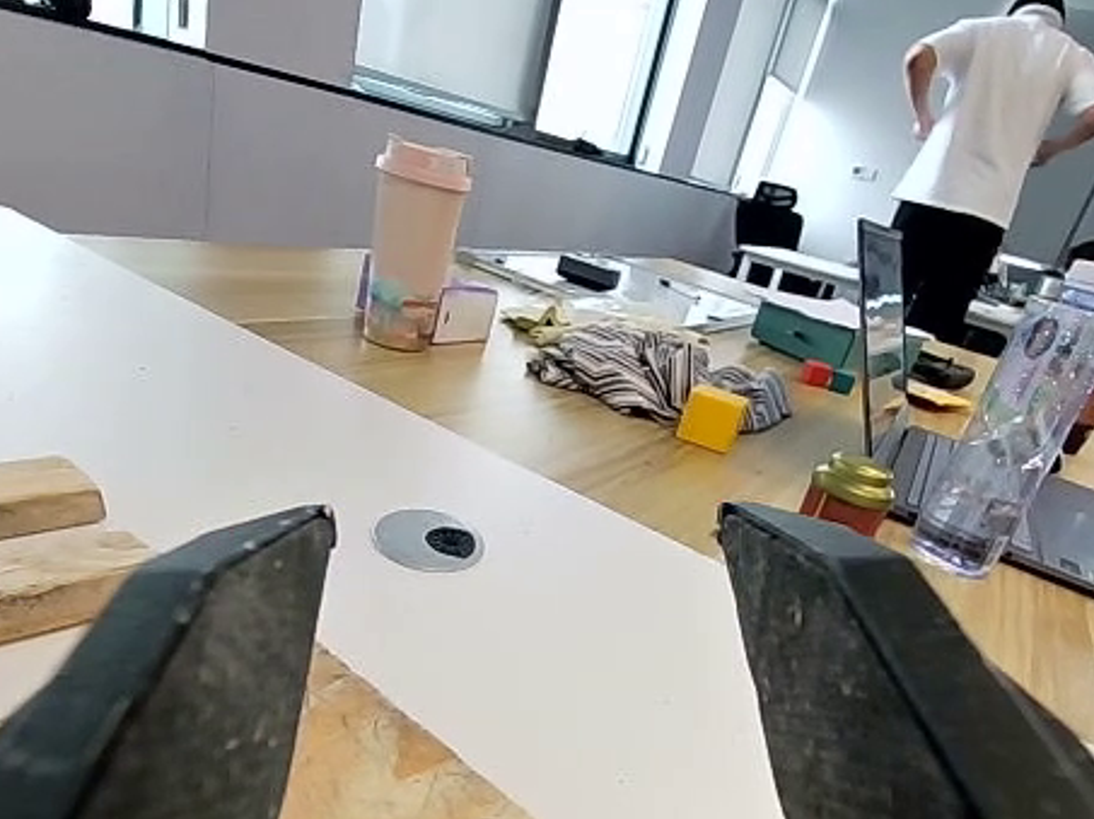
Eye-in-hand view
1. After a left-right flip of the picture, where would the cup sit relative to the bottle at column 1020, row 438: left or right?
right
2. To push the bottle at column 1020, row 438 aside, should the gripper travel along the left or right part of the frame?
right
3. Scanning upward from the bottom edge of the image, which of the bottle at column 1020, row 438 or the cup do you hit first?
the bottle
